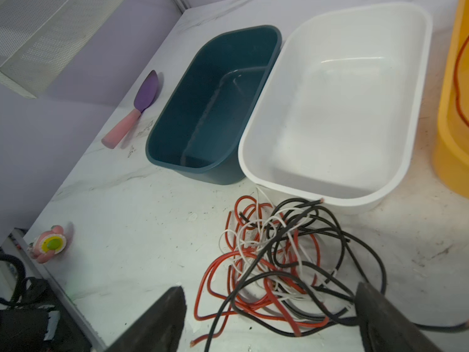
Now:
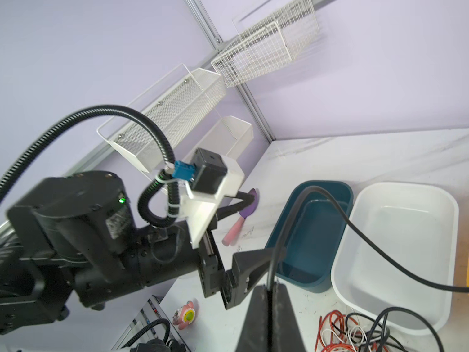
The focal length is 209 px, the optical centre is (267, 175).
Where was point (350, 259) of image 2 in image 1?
[275, 134]
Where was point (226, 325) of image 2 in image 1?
[108, 246]
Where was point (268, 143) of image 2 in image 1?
[179, 13]
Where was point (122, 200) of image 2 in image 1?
moved
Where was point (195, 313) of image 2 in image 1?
[67, 239]
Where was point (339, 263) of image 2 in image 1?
[253, 134]
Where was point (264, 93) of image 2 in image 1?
out of view
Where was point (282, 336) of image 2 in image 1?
on the gripper
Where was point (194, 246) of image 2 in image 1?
out of view
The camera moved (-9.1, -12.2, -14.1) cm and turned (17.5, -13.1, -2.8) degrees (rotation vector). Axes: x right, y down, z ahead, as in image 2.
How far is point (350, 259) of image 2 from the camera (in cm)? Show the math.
Match in image 1: (275, 134)
Lens distortion: small, but non-square pixels can throw off triangulation
Depth ~ 41.9 cm
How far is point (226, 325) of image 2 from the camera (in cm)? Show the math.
Match in image 1: (108, 246)
Lens distortion: small, but non-square pixels can throw off triangulation
Depth ~ 48.0 cm
